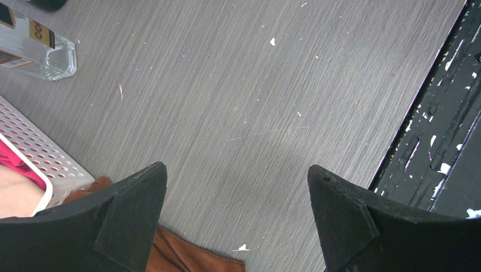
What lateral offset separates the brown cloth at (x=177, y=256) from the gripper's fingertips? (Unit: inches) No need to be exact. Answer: left: 3 inches
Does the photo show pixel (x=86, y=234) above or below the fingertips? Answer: below
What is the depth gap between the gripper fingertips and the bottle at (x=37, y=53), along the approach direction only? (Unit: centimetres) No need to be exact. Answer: 23 centimetres
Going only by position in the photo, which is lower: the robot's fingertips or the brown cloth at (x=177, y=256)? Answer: the brown cloth at (x=177, y=256)
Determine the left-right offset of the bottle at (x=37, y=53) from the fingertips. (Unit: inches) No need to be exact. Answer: left: 11 inches
